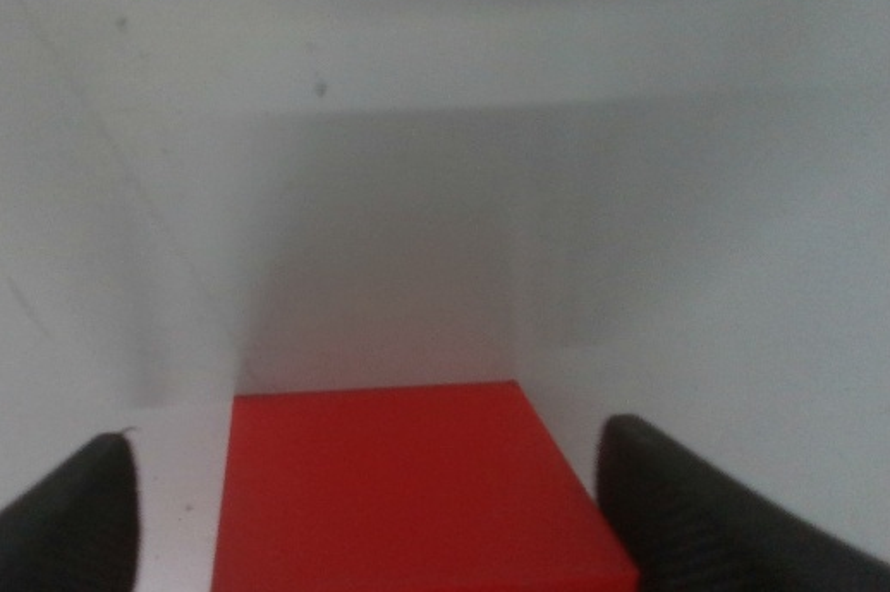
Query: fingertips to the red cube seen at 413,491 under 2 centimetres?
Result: Yes.
